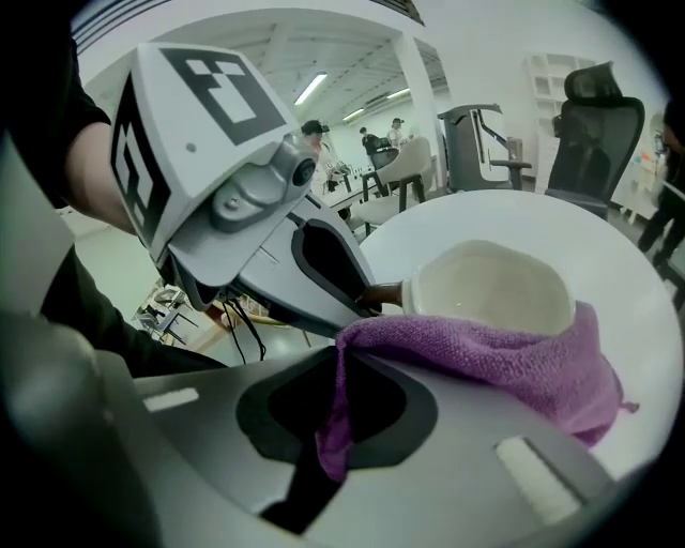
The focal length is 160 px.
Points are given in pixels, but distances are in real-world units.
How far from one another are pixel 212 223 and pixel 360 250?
116 millimetres

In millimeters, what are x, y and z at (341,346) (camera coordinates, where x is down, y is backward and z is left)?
(44, -85, 0)

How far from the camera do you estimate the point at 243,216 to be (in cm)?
7.7

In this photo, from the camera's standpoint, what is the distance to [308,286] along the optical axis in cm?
10.5

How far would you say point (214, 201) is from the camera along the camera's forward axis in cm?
6.7

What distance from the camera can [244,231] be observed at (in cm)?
8.6

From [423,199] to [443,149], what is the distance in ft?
6.37

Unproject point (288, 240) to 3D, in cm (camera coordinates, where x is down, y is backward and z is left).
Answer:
(-1.9, -10.7, 3.6)

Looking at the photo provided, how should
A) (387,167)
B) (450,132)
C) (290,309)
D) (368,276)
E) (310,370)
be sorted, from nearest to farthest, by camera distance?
(310,370) < (290,309) < (368,276) < (387,167) < (450,132)

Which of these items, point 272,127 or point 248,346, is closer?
point 272,127

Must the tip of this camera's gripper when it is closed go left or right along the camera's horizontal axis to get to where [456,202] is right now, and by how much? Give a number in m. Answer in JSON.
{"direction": "right", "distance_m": 0.243}

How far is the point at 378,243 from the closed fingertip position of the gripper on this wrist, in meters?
0.20

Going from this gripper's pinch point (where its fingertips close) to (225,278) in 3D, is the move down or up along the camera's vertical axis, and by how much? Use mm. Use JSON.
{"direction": "up", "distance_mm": 47}

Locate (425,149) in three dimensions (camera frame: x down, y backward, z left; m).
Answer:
(-0.677, -0.745, -0.479)

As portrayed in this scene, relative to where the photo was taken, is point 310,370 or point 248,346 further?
point 248,346

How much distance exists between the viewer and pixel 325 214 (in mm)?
137

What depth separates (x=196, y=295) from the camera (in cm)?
8.0

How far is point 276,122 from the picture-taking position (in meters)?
0.08

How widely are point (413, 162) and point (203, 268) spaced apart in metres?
1.14

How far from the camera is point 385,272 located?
22.0 cm

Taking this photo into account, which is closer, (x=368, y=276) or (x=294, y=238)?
(x=294, y=238)

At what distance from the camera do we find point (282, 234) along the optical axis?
10.5cm

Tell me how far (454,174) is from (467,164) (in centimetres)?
20.9

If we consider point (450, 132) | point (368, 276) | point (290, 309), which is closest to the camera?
point (290, 309)

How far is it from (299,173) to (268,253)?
0.192 ft

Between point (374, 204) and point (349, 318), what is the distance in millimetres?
1076

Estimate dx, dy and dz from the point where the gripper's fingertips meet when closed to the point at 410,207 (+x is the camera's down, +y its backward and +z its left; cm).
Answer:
(-40.1, -75.2, -40.1)
